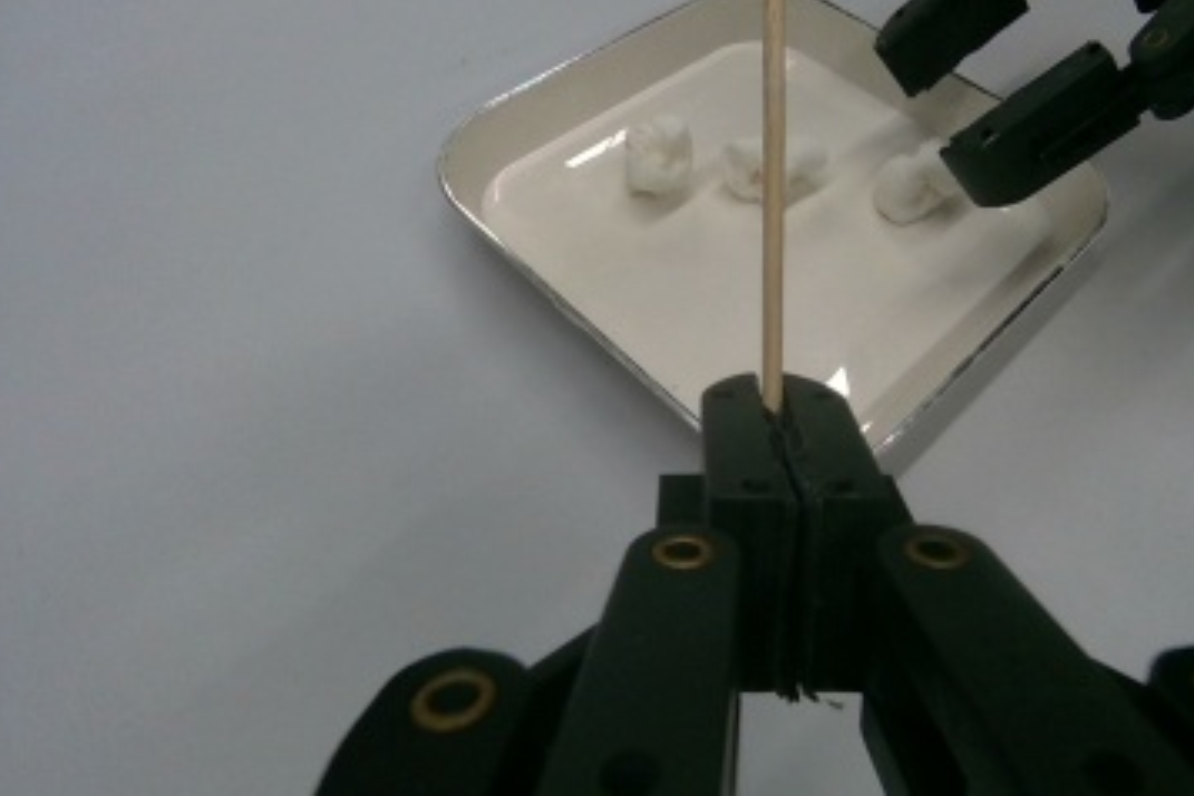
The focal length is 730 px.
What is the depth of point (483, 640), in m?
0.151
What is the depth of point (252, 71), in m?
0.245
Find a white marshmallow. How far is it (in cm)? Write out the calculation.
Position in the image: (660, 138)
Edge pixels: (658, 118), (658, 195)
Size in the image = 195 - 118 = 77 px
True size: about 2.1 cm
Depth = focal length * true size / size in the image = 730 * 2.1 / 77 = 19.9 cm
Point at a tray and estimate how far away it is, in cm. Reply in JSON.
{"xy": [914, 299], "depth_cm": 20.2}
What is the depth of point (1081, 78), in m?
0.160
